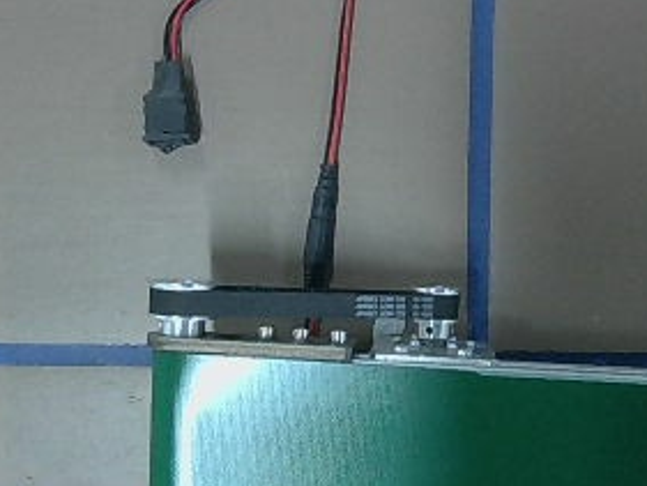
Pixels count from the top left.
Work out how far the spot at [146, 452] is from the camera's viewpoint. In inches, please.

19.3

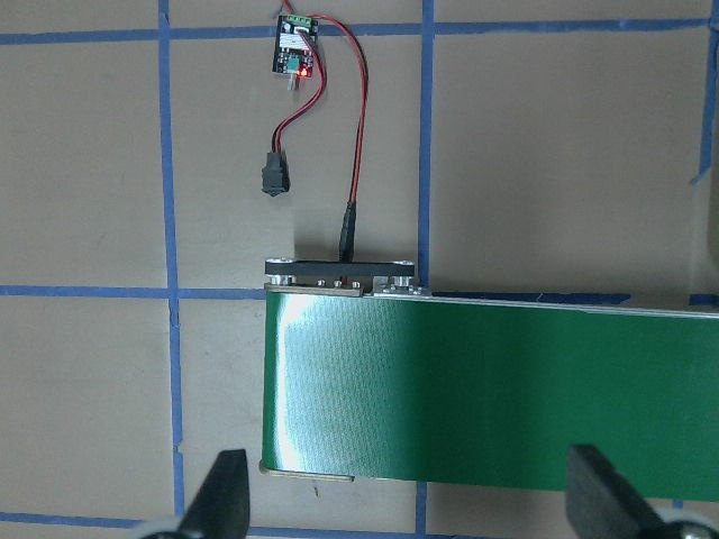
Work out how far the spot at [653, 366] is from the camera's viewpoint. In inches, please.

15.8

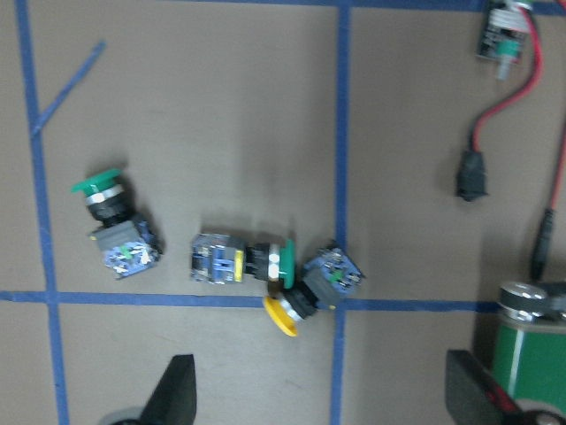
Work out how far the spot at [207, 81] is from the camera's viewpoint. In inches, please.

12.4

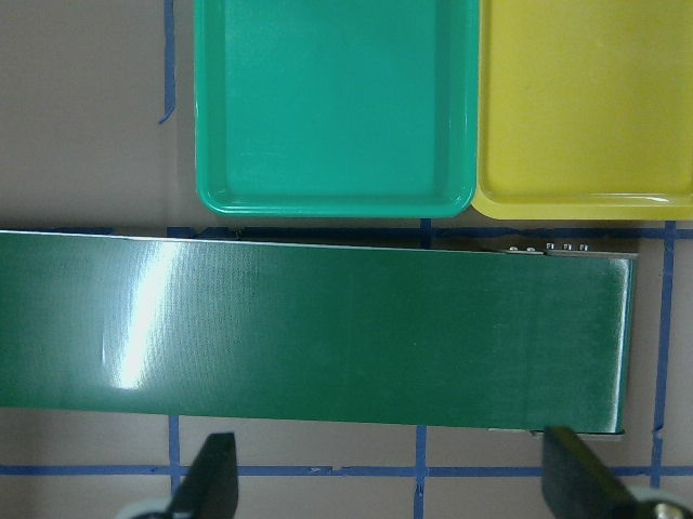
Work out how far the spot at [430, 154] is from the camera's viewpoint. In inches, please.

18.5

